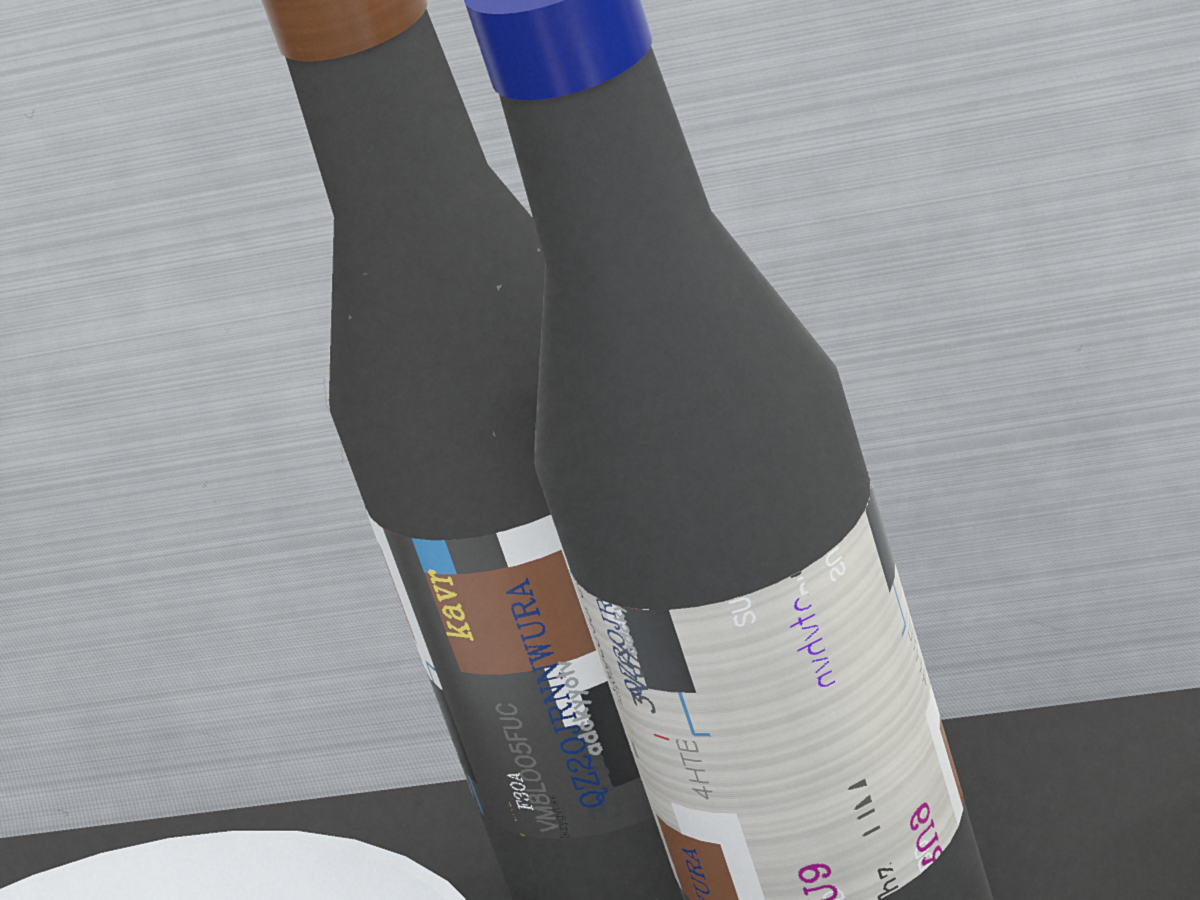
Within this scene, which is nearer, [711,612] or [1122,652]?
[711,612]

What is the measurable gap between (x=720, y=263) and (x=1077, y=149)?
446 millimetres

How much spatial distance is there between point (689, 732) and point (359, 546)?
53.4 centimetres

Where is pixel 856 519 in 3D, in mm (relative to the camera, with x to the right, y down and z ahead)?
(48, 13, 680)

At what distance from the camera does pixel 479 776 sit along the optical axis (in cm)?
75.8

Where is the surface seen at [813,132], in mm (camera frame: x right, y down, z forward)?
(65, -96, 1099)

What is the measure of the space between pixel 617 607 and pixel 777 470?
43 mm

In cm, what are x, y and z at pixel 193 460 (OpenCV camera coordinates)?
(-13.5, 0.3, 120.7)

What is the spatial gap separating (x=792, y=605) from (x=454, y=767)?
59.4 centimetres

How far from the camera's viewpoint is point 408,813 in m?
0.853

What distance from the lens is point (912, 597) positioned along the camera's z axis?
118.2 centimetres

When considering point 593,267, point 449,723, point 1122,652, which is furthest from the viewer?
point 1122,652

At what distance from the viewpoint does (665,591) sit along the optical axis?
0.671 meters

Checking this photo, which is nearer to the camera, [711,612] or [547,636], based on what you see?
[711,612]

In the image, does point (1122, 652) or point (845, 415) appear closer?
point (845, 415)

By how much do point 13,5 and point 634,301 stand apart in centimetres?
52.3

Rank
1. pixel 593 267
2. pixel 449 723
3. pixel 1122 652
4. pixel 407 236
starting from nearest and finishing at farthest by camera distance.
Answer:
pixel 593 267
pixel 407 236
pixel 449 723
pixel 1122 652

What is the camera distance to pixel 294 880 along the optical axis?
29.82 inches

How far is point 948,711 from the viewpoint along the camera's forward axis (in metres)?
1.204

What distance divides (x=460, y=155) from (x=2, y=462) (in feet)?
1.818

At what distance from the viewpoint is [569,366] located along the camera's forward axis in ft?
2.176

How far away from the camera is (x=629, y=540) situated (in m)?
0.667

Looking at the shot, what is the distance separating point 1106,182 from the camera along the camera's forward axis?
109.0 centimetres
